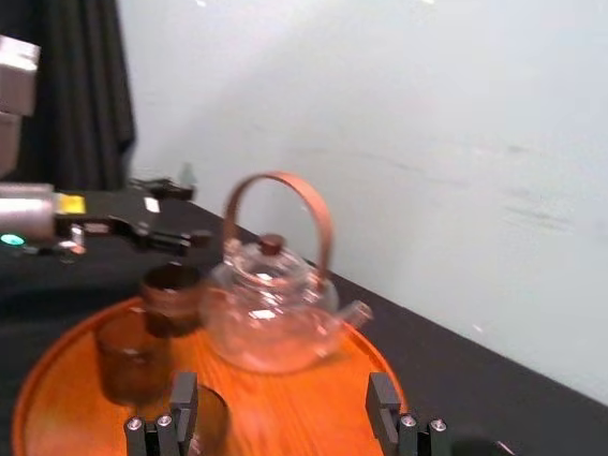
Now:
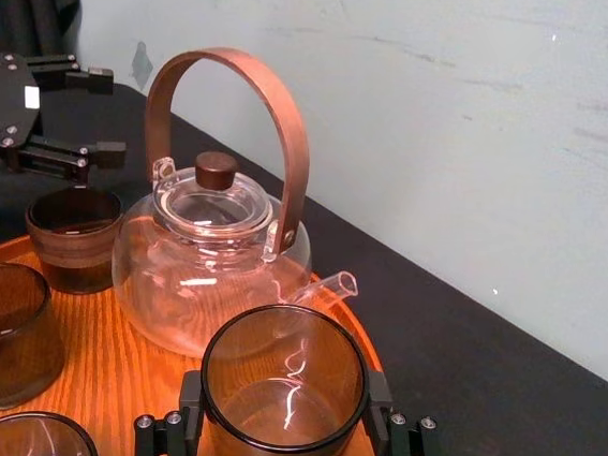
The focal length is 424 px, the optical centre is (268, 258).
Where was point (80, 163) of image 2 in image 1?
[187, 244]
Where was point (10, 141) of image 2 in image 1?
[144, 231]
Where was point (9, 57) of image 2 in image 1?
[134, 181]
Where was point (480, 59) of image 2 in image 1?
[439, 166]
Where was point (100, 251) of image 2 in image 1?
[190, 305]
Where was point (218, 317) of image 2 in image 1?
[278, 341]
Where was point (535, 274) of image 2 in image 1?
[501, 310]
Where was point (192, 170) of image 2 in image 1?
[254, 244]
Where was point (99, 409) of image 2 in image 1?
hidden
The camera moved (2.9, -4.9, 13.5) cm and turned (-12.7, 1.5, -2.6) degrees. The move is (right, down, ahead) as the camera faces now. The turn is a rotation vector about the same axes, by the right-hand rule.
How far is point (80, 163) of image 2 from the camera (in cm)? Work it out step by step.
In image 1: (187, 244)
Lens distortion: small
Corrected for the turn = (187, 244) rotated by (12.7, -1.5, 2.6) degrees = (175, 143)
Parallax in x = 175 - 80 = 95 px
Pixels from centre = 175 - 268 = -93 px
Depth = (focal length × move right - pixels from centre × move ahead) / parallax = (424 × 2.9 - (-93) × 13.5) / 95 = (1229.6 - (-1255.5)) / 95 = 2485.1 / 95 = 26.2 cm
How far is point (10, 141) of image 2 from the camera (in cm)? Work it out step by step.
In image 1: (144, 231)
Lens distortion: small
Corrected for the turn = (144, 231) rotated by (12.7, -1.5, 2.6) degrees = (130, 127)
Parallax in x = 130 - 10 = 120 px
Pixels from centre = 130 - 268 = -138 px
Depth = (focal length × move right - pixels from centre × move ahead) / parallax = (424 × 2.9 - (-138) × 13.5) / 120 = (1229.6 - (-1863)) / 120 = 3092.6 / 120 = 25.8 cm
